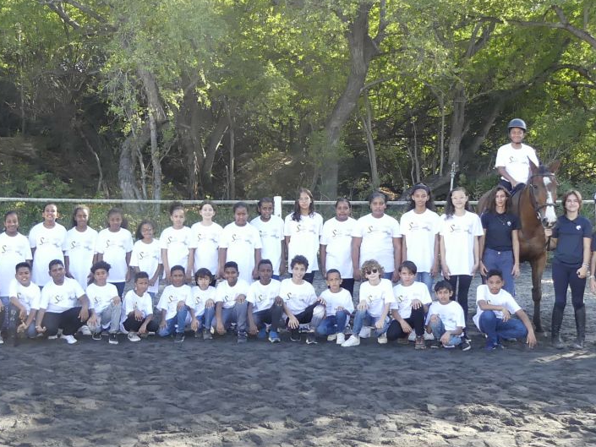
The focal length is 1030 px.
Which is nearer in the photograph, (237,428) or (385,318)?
(237,428)

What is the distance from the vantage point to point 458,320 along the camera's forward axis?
34.7 feet

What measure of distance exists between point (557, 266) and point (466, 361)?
68.1 inches

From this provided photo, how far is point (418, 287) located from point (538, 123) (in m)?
18.2

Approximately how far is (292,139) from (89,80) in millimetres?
5907

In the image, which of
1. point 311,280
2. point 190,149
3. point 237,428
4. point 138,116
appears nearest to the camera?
point 237,428

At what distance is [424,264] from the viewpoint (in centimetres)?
1140

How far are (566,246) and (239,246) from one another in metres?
3.43

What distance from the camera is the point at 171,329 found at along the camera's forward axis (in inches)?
426

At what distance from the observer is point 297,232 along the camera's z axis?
37.9ft

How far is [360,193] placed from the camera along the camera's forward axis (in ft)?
94.3

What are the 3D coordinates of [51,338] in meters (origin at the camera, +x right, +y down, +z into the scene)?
(-2.55, 1.19, 10.48)

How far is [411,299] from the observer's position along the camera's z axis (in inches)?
424

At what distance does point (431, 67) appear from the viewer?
81.0ft

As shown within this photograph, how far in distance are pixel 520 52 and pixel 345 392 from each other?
21.5m

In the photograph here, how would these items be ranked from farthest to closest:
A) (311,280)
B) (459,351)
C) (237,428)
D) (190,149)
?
(190,149) > (311,280) > (459,351) > (237,428)

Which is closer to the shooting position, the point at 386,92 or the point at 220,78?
the point at 220,78

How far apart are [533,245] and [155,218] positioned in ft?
27.6

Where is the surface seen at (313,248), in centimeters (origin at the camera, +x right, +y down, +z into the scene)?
(16, 28, 1155)

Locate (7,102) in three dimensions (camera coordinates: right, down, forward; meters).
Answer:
(-7.87, -3.28, 27.22)

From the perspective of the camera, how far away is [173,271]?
1095 cm

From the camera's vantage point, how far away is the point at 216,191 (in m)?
27.8

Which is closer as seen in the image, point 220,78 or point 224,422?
point 224,422
